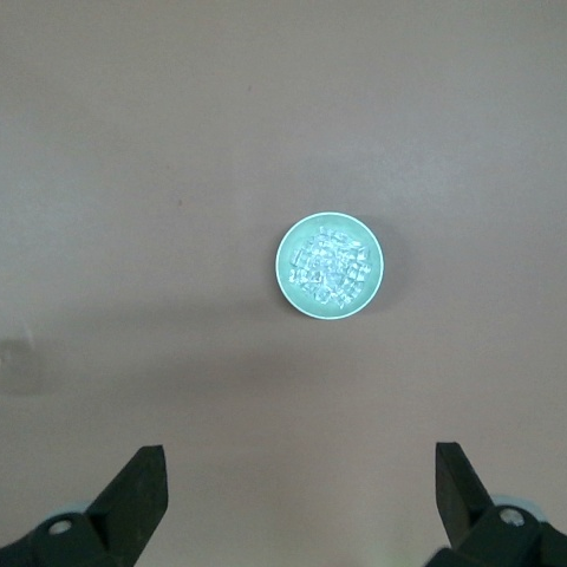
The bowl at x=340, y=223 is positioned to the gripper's right.
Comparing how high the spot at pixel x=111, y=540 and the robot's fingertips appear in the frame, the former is lower.
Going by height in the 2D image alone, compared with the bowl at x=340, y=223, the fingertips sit lower.
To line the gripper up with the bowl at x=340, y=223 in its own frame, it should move 1.1in right and 3.5in up.
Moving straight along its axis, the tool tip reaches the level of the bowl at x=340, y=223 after 17.2in.
